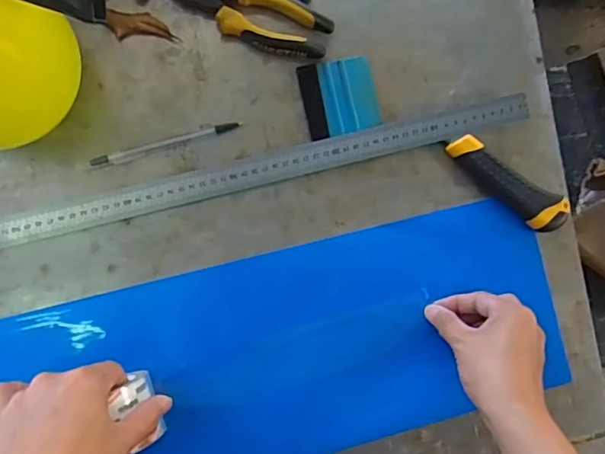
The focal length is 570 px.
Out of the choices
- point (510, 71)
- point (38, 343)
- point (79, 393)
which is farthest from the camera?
point (510, 71)

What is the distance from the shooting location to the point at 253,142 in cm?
54.1

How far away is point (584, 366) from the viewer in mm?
575

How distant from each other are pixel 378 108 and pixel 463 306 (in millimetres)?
207

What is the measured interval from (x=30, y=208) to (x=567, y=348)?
536mm

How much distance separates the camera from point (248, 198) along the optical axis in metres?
0.538

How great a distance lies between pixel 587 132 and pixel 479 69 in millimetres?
283

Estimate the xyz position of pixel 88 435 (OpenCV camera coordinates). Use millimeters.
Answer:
(-142, 139, 378)

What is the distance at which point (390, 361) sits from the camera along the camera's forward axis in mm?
549

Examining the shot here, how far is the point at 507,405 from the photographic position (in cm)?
44.0

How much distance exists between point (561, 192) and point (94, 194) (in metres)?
0.456

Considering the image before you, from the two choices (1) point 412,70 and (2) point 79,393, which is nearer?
(2) point 79,393

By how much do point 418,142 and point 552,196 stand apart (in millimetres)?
141

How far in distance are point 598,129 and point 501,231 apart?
0.314 metres

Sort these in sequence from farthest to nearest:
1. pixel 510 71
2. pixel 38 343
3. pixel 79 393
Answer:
pixel 510 71
pixel 38 343
pixel 79 393

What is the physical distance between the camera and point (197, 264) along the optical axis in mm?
533

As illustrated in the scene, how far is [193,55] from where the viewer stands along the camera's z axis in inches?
21.18

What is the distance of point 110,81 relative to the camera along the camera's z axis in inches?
20.78

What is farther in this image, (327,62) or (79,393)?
(327,62)

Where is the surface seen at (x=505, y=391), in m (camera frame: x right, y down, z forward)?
(0.160, 0.130, 0.448)

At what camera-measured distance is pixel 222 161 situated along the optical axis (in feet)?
1.761

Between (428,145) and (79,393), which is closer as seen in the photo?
(79,393)

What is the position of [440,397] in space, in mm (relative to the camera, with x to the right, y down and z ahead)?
(133, 164, 548)
